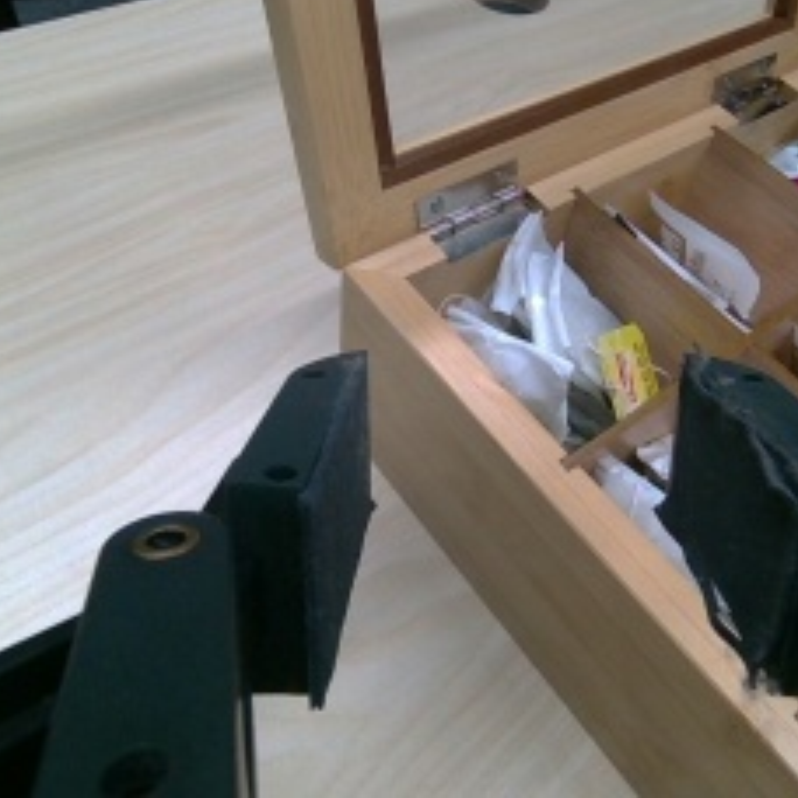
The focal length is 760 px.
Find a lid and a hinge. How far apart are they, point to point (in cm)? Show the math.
Lid: at (463, 71), depth ≈ 21.4 cm
Hinge: at (470, 215), depth ≈ 22.4 cm
Offset across the image ≈ 3.9 cm
Depth offset = 22.4 - 21.4 = 1.0 cm
Straight-line distance = √(offset across the image² + depth offset²) = √(3.9² + 1.0²) = 4.0 cm
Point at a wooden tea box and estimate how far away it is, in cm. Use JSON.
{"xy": [561, 106], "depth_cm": 23.6}
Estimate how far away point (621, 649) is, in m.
0.175
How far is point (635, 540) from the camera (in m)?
0.167
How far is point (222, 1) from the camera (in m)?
0.413
